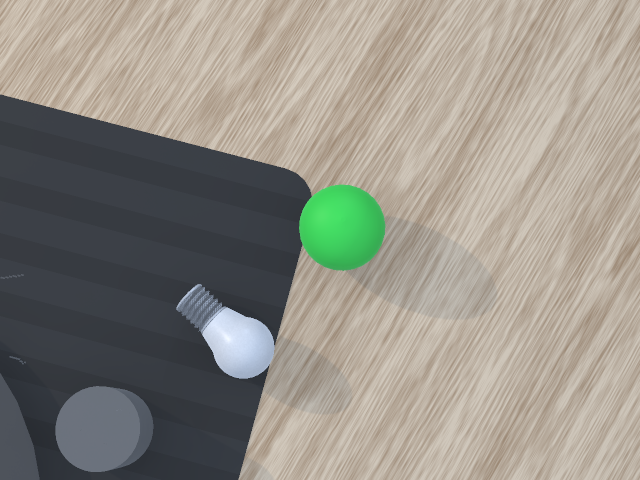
The depth at the cylinder seen at (103, 428) is 45 cm.
The photo places the bulb seen at (229, 334) at a depth of 47 cm.
The estimated depth of point (423, 414) from the camera is 49 cm.
